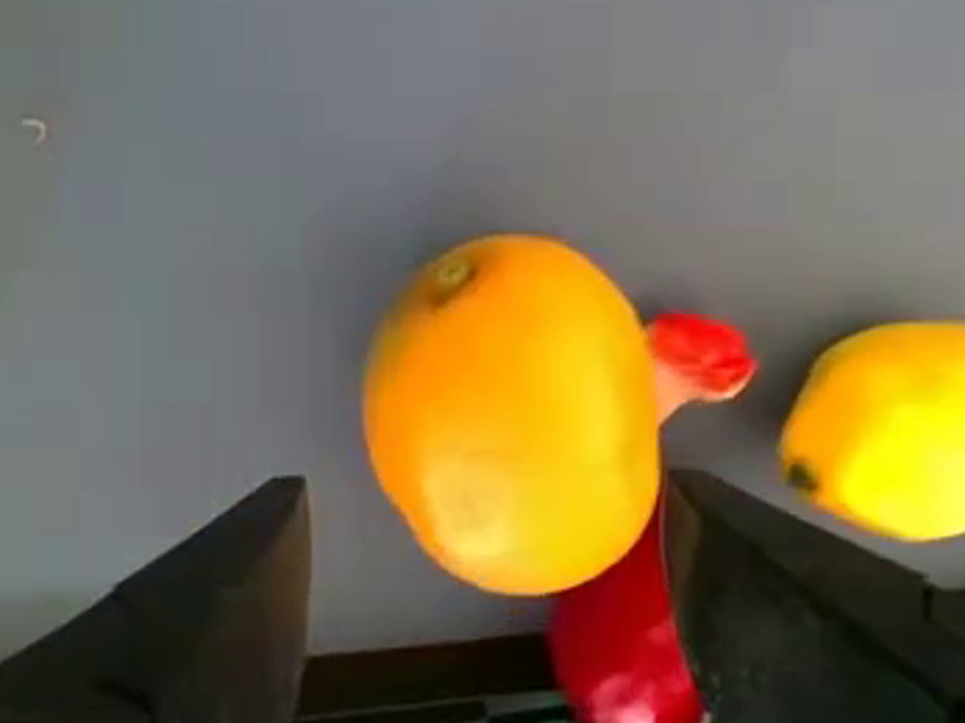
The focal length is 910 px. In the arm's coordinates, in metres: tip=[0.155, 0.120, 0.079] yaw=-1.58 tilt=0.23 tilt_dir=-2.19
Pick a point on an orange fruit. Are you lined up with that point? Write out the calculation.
Orange fruit: at (510, 374)
Where the gripper would land: (357, 257)
Offset right in the image ≈ 0.020 m
Offset up in the image ≈ -0.006 m
Image right, in the arm's axes = (cos(yaw), sin(yaw)) = (cos(-1.58), sin(-1.58)) = (-0.009, -1.000)
Image up, in the arm's axes = (-sin(yaw), cos(yaw)) = (1.000, -0.009)
Move = offset right × image right + offset up × image up = 0.020 × (-0.009, -1.000) + (-0.006) × (1.000, -0.009) = (-0.006, -0.020) m
Goal = tip + move = (0.155, 0.120) + (-0.006, -0.020) = (0.149, 0.100) m
Distance to move = √((-0.006)² + (-0.020)²) = 0.021 m
Lined up (within 0.02 m)? 0.021 ≥ 0.02, so no
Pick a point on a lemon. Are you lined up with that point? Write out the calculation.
Lemon: at (930, 426)
Where the gripper would land: (357, 257)
Offset right in the image ≈ 0.118 m
Offset up in the image ≈ -0.034 m
Image right, in the arm's axes = (cos(yaw), sin(yaw)) = (cos(-1.58), sin(-1.58)) = (-0.009, -1.000)
Image up, in the arm's axes = (-sin(yaw), cos(yaw)) = (1.000, -0.009)
Move = offset right × image right + offset up × image up = 0.118 × (-0.009, -1.000) + (-0.034) × (1.000, -0.009) = (-0.035, -0.118) m
Goal = tip + move = (0.155, 0.120) + (-0.035, -0.118) = (0.120, 0.002) m
Distance to move = √((-0.035)² + (-0.118)²) = 0.123 m
Lined up (within 0.02 m)? 0.123 ≥ 0.02, so no
